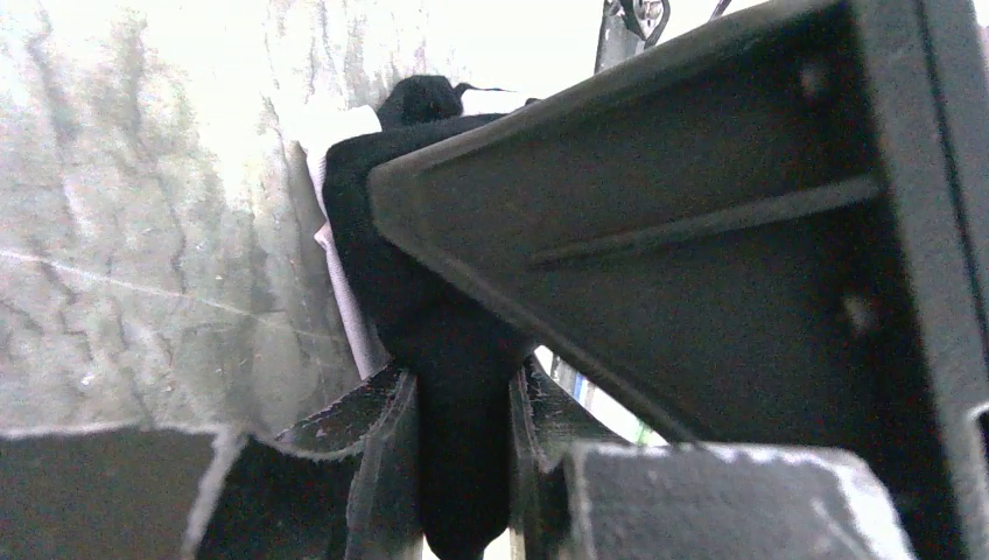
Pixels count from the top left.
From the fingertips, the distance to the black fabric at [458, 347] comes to 40 mm.
